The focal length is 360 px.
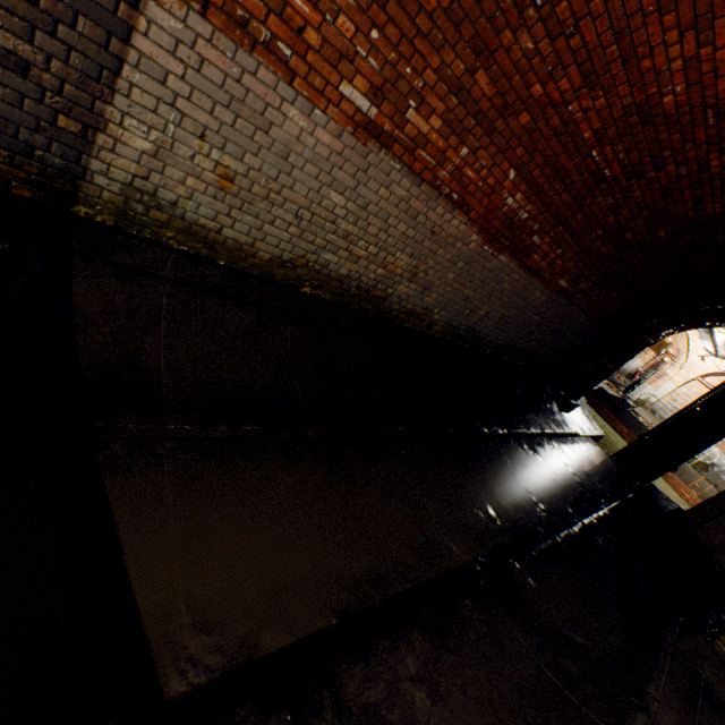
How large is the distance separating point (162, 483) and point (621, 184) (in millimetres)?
5918

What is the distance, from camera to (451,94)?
313 cm

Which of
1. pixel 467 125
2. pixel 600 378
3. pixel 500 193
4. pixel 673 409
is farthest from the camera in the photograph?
pixel 673 409

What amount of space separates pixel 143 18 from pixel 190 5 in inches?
11.4

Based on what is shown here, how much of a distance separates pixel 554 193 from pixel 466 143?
1.67 meters

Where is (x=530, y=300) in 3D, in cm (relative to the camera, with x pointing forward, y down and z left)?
(636, -108, -295)

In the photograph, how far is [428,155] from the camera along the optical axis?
11.5 feet

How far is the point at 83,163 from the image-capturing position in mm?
2496

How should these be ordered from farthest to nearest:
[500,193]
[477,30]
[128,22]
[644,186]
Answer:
[644,186]
[500,193]
[477,30]
[128,22]

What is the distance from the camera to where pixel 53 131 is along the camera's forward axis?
2320mm

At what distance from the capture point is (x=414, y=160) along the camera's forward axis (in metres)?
3.48

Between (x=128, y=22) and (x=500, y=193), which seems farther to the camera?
(x=500, y=193)

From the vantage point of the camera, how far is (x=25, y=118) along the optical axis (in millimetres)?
2227

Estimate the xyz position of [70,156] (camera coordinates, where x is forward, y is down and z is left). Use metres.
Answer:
(2.44, -1.39, 1.97)

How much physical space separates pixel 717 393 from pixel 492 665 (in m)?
12.3

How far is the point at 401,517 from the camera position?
349 centimetres

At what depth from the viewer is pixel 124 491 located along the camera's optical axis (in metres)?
2.22

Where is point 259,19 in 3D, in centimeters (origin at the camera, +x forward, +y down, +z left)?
(233, -220, 66)

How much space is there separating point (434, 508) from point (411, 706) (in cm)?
186

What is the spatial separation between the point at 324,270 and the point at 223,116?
1.69 metres

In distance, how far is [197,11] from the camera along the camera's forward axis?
220cm

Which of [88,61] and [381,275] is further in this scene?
[381,275]

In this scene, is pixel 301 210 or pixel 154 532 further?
pixel 301 210
